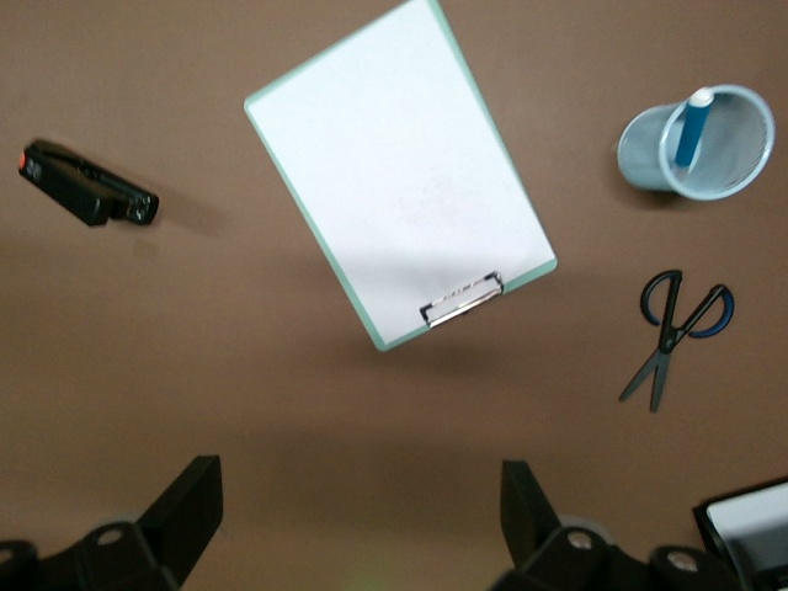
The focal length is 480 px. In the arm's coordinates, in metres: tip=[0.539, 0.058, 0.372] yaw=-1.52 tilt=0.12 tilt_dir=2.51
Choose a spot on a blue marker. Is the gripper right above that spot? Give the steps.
Blue marker: pixel (690, 128)
Spot straight below the gripper: (408, 282)
Gap right in the picture ~ 0.241 m
Gap up in the picture ~ 0.148 m
Picture right, in the arm's axes = (cos(yaw), sin(yaw)) = (cos(-1.52), sin(-1.52)) = (0.051, -0.999)
Picture up, in the arm's axes = (-sin(yaw), cos(yaw)) = (0.999, 0.051)
Move = gap right * picture right + gap up * picture up = 0.241 * (0.051, -0.999) + 0.148 * (0.999, 0.051) = (0.160, -0.233) m
New position = tip + move = (0.539, 0.058) + (0.160, -0.233) = (0.699, -0.175) m
Distance to move = sqrt(0.160**2 + (-0.233)**2) = 0.283 m
Lined up (within 0.02 m)? 0.283 >= 0.02, so no
